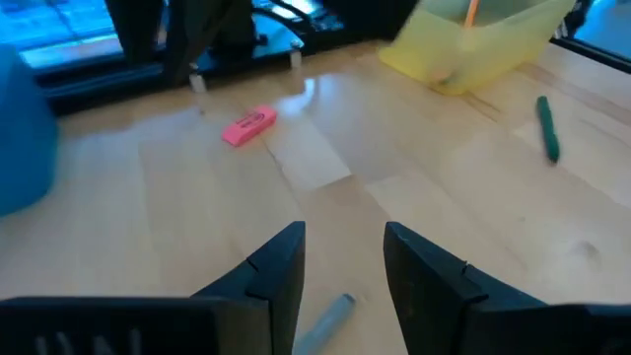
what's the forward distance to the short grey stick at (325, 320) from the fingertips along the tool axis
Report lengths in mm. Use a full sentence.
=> Along the tool axis, the short grey stick at (325, 320) sits beyond the tool tip by 29 mm.
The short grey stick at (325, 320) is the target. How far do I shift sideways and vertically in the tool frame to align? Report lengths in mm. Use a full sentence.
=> To center the short grey stick at (325, 320) on the tool axis, the gripper moves 7 mm to the left and 65 mm down.
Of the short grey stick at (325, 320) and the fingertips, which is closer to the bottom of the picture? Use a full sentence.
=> The short grey stick at (325, 320) is nearer the bottom of the picture than the fingertips.
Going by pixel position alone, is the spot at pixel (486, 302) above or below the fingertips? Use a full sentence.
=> The spot at pixel (486, 302) appears below the fingertips in the image.
